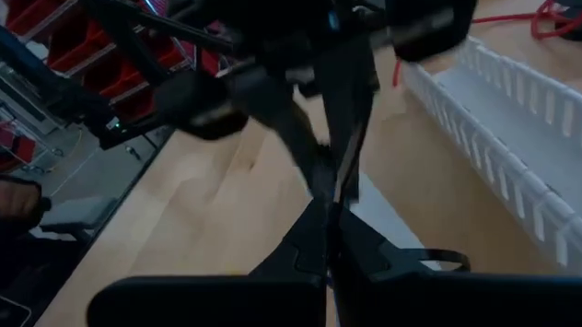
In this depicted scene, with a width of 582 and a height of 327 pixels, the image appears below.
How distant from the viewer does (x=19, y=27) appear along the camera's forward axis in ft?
6.239

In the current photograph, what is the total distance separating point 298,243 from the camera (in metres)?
0.072

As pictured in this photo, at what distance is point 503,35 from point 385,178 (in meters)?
0.210

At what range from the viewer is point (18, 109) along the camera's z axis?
3224mm

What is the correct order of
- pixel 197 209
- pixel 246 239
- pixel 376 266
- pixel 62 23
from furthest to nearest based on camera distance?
pixel 62 23
pixel 197 209
pixel 246 239
pixel 376 266

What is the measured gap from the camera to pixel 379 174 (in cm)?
25.2

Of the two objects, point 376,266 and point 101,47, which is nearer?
point 376,266

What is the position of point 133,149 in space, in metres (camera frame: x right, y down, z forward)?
(-1.513, -0.132, 2.857)

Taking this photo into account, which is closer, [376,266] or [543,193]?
[376,266]

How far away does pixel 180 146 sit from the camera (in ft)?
1.732

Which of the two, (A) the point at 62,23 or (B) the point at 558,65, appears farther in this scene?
(A) the point at 62,23

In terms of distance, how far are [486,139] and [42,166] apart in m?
4.295

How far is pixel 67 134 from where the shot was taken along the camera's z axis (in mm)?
3541

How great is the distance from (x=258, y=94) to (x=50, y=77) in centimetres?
65.8

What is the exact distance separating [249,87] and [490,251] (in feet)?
0.546

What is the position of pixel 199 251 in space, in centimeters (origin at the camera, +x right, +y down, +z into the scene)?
(-9.1, 8.7, 29.5)

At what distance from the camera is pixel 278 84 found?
16.9cm

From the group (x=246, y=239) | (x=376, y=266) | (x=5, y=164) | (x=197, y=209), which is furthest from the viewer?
(x=5, y=164)

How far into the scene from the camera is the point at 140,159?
268.4cm

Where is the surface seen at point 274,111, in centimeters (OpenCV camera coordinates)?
(-0.9, -3.0, 17.3)

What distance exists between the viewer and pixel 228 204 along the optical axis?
33.0cm

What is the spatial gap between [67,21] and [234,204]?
230.9cm

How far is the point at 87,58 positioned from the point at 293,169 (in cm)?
226.8
